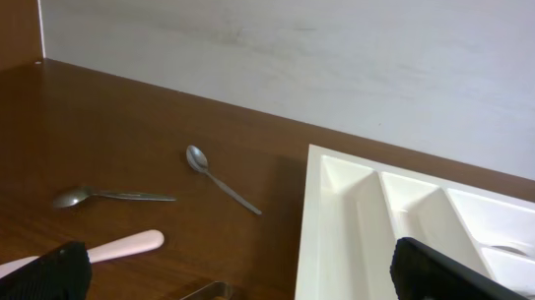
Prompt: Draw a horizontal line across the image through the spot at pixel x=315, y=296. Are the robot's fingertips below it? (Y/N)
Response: N

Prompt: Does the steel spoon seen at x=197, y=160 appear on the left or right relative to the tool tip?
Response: left

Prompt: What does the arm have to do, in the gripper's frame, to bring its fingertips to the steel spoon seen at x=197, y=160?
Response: left 6.3cm; down 14.2cm; forward 31.2cm

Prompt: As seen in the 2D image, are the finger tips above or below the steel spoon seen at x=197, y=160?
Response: below

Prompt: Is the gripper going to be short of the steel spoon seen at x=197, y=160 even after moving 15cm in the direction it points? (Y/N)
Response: Y

